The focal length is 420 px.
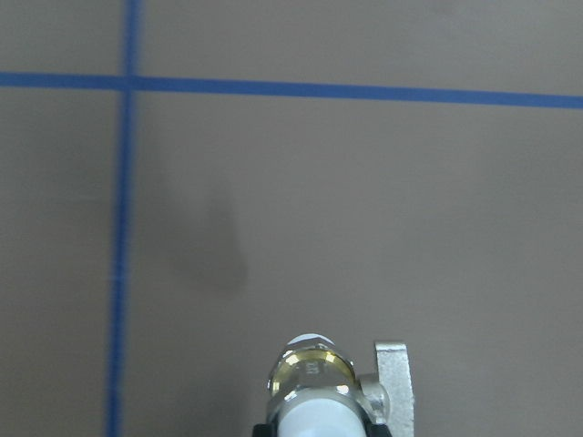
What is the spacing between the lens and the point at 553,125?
32.9cm

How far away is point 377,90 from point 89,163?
0.213 m

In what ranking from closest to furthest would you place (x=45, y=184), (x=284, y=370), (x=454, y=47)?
(x=284, y=370)
(x=45, y=184)
(x=454, y=47)

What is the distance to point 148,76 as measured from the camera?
0.974 ft

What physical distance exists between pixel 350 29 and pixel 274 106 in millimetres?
80

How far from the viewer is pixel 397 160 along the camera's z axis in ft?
1.042

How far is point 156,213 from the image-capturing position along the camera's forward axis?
30.1 cm

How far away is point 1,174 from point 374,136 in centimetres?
26.5

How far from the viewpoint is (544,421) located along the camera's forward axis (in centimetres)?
33.8

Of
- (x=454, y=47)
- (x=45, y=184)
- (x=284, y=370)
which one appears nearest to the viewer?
(x=284, y=370)

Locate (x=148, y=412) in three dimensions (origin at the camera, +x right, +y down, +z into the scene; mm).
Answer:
(-103, 140, 306)

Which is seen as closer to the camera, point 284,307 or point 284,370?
point 284,370

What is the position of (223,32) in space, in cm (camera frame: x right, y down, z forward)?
(-4.8, -13.4, 30.1)

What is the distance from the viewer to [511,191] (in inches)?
12.89

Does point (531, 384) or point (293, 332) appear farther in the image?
point (531, 384)

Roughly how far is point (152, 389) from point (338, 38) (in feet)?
0.948

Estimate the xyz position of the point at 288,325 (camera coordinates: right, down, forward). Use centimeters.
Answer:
(-0.2, 7.8, 31.4)

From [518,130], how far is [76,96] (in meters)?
0.327

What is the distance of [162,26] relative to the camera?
11.67 inches

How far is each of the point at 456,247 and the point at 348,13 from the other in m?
0.193

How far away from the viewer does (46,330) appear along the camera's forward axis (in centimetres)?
29.7

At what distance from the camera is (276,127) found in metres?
0.308

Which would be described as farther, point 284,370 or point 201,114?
point 201,114
